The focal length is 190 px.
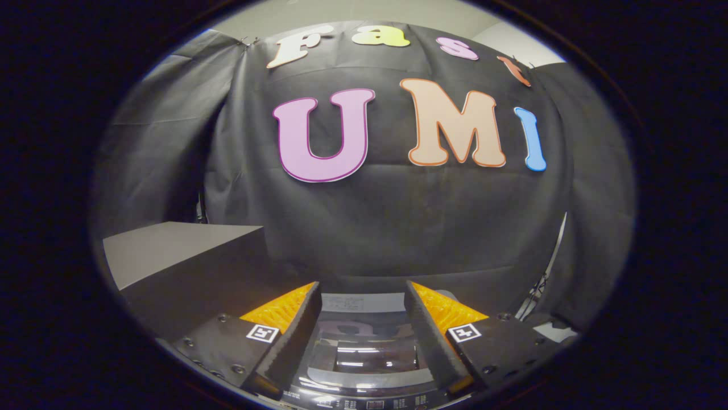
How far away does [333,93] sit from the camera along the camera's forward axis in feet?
1.364

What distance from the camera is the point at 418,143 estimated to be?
0.412 metres

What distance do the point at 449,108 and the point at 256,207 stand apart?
669mm

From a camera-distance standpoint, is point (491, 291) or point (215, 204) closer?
point (215, 204)

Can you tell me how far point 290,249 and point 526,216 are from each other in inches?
31.87

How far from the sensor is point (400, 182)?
0.472m

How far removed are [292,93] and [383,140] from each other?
0.345 m

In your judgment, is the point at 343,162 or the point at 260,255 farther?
the point at 343,162

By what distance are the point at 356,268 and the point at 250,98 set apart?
0.764m

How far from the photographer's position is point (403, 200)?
48.4 centimetres

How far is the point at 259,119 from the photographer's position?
45.8 centimetres

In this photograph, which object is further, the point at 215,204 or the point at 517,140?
the point at 215,204

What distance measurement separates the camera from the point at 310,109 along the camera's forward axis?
1.422ft

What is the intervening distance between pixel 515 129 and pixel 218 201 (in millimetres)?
1027

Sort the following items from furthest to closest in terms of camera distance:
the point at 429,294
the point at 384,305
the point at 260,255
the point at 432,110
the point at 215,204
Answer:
the point at 215,204 > the point at 432,110 > the point at 384,305 > the point at 260,255 > the point at 429,294

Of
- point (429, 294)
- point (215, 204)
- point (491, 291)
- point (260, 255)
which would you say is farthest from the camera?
point (491, 291)

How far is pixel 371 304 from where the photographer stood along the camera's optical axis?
1.165 feet

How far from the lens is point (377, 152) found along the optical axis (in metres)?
0.453

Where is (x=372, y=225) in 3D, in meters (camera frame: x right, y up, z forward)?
(0.008, -0.042, 0.510)

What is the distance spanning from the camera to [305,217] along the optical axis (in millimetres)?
528

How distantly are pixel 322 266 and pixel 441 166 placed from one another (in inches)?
18.96

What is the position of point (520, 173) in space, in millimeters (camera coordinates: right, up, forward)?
(492, 144, 448)

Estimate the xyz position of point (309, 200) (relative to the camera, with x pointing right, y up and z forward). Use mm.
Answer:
(-171, 40, 516)
